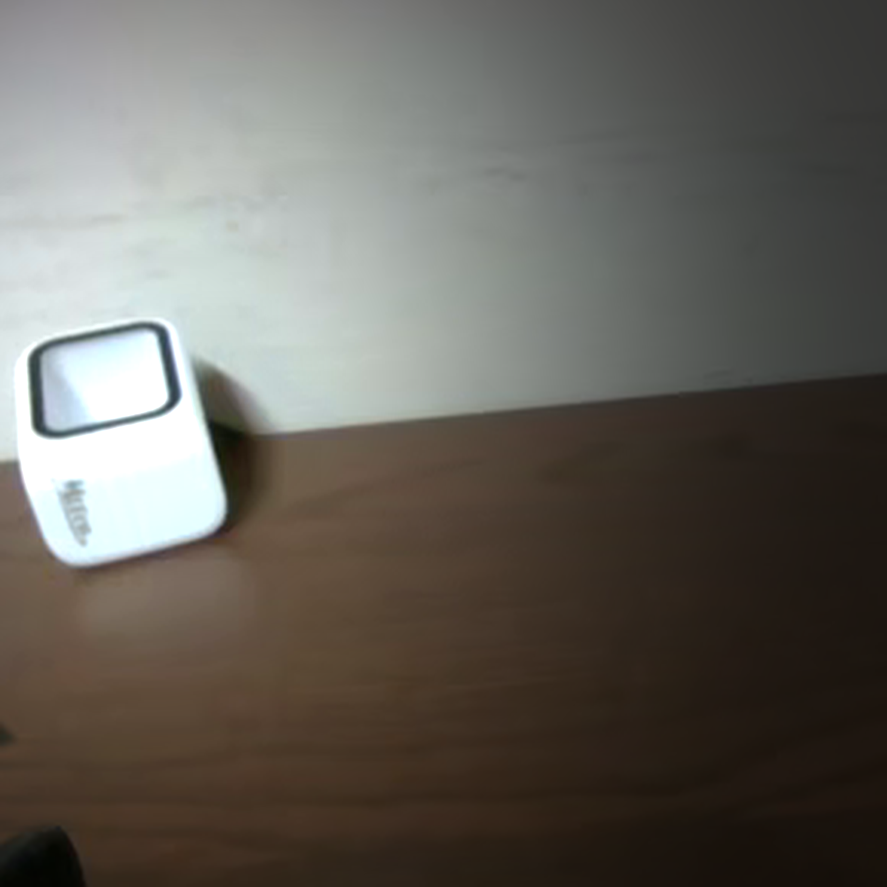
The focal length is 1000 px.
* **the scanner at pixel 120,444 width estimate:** 8.7 cm.
